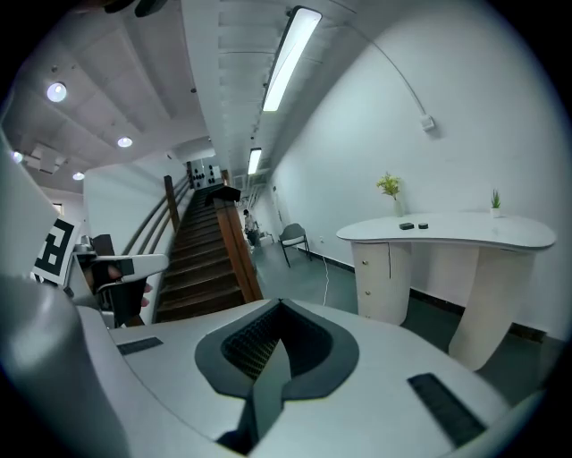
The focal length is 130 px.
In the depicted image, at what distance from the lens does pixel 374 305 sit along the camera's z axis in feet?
2.417

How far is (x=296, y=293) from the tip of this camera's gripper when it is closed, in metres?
1.708

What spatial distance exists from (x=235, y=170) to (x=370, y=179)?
3.614 m

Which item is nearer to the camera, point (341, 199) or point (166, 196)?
point (341, 199)

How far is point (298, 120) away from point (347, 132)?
1.085 m

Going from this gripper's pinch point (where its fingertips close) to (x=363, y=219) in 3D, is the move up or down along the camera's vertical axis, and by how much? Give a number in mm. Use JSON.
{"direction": "up", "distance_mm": 193}

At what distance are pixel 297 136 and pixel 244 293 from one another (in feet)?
7.867

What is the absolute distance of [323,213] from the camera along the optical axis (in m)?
2.000

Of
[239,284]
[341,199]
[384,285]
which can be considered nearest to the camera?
[384,285]

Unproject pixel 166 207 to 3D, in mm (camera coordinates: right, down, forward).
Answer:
(-2602, -552, 2432)

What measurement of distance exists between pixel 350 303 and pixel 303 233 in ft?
4.864

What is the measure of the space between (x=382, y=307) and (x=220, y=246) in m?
2.163

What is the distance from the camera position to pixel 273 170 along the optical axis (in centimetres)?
361.2

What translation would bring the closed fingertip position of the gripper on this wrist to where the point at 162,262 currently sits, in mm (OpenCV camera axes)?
(-162, -11, 42)

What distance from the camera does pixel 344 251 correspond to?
1.744 m

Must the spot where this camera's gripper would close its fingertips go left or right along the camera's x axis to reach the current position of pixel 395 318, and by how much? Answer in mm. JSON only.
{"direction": "right", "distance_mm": 779}

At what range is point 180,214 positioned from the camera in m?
3.020

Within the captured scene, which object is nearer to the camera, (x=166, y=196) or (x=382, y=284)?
(x=382, y=284)

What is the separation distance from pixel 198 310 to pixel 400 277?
1922 mm

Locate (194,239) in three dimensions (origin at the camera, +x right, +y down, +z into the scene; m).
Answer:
(-1.711, 0.127, 2.321)

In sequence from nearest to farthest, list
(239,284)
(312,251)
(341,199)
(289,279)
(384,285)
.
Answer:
(384,285) → (239,284) → (341,199) → (289,279) → (312,251)

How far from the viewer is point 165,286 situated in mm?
1520

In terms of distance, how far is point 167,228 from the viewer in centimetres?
232.4

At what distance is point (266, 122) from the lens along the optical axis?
2002mm

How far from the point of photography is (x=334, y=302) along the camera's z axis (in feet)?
4.164

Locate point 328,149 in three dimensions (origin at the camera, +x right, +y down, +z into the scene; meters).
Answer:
(0.554, -1.018, 1.458)
